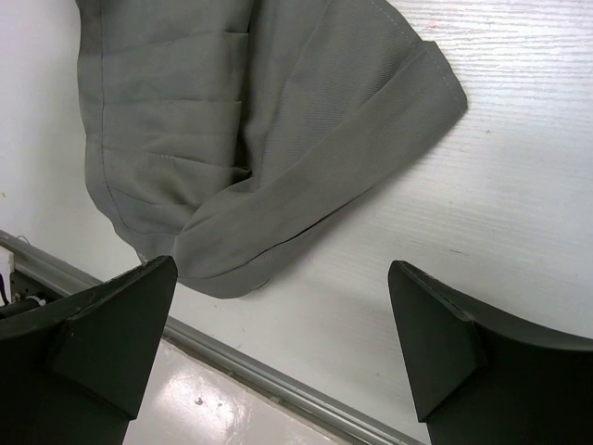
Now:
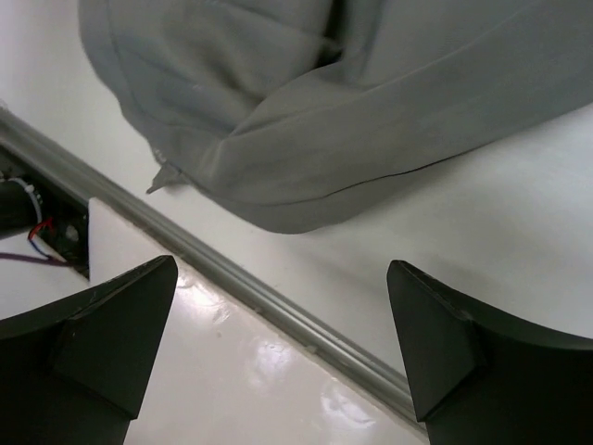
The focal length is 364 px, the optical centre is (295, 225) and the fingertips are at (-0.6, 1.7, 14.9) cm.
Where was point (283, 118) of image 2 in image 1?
[210, 216]
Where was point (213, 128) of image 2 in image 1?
[173, 231]
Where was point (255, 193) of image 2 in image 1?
[202, 269]
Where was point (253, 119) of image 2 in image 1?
[193, 220]
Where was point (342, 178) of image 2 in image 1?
[252, 249]
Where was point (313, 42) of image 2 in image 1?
[226, 171]
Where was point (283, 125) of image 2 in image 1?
[210, 221]
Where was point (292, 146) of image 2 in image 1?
[217, 233]
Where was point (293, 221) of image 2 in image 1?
[232, 286]
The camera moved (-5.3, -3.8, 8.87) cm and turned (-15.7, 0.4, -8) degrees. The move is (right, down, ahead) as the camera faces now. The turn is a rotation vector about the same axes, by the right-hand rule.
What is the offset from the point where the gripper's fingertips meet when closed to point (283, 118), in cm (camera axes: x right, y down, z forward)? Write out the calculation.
Same point in image 1: (210, 216)
Lens distortion: small
With the camera's turn undone = (210, 216) rotated by (15.7, -0.4, 8) degrees = (212, 100)
Parallax in x = 212 - 283 = -71 px
Pixels from centre = 212 - 295 = -83 px
Depth = (focal length * move right - pixels from centre * move ahead) / parallax = (364 * (-5.3) - (-83) * 8.87) / (-71) = (-1929.2 - (-736.21)) / (-71) = -1192.99 / (-71) = 16.8 cm
Right of the camera = (x - centre x) * depth / focal length = (283 - 295) * 16.8 / 364 = -0.6 cm
Down from the camera = (y - centre y) * depth / focal length = (118 - 225) * 16.8 / 364 = -4.9 cm
From the fingertips = (right, down, depth) - fingertips = (-0.6, -4.9, 16.8) - (-0.6, 1.7, 14.9) = (0.0, -6.6, 1.9) cm
Would closing now pinch that exact spot? no
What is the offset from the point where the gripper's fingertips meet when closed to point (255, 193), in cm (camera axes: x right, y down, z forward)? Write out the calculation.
Same point in image 1: (202, 269)
Lens distortion: small
With the camera's turn undone = (202, 269) rotated by (15.7, -0.4, 8) degrees = (200, 155)
Parallax in x = 200 - 255 = -55 px
Pixels from centre = 200 - 295 = -95 px
Depth = (focal length * move right - pixels from centre * move ahead) / parallax = (364 * (-5.3) - (-95) * 8.87) / (-55) = (-1929.2 - (-842.65)) / (-55) = -1086.55 / (-55) = 19.8 cm
Right of the camera = (x - centre x) * depth / focal length = (255 - 295) * 19.8 / 364 = -2.2 cm
Down from the camera = (y - centre y) * depth / focal length = (193 - 225) * 19.8 / 364 = -1.7 cm
From the fingertips = (right, down, depth) - fingertips = (-2.2, -1.7, 19.8) - (-0.6, 1.7, 14.9) = (-1.6, -3.4, 4.9) cm
Would closing now pinch that exact spot? no
